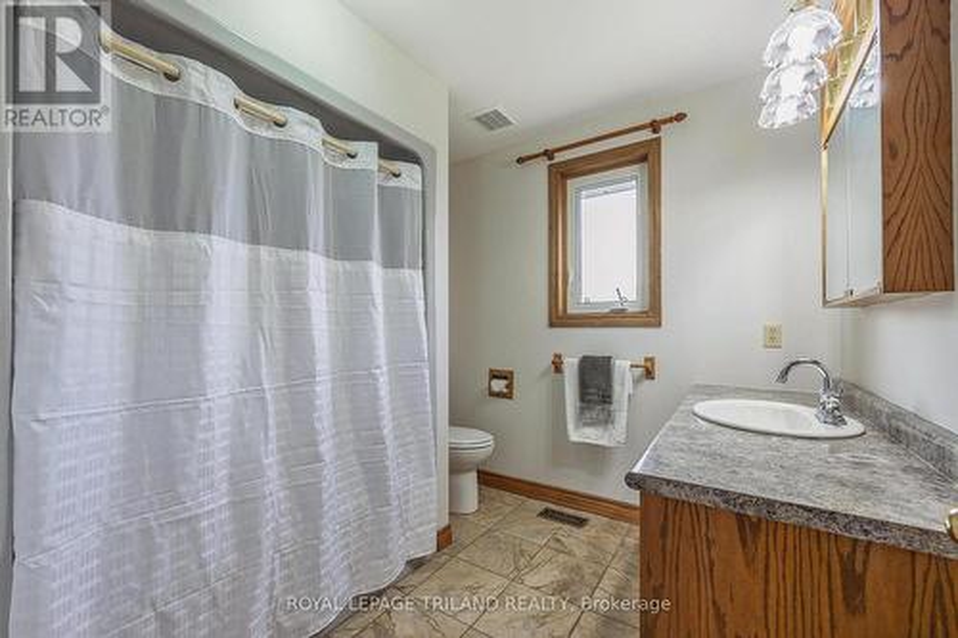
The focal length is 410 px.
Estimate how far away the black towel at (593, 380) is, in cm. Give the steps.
Opposite edges: (595, 355), (595, 406)
Actual size ≈ 27.3 cm
Size in pixels = 406 - 355 = 51 px
Distance from the camera = focal length × actual size / size in pixels = 410 × 27.3 / 51 = 219.5 cm
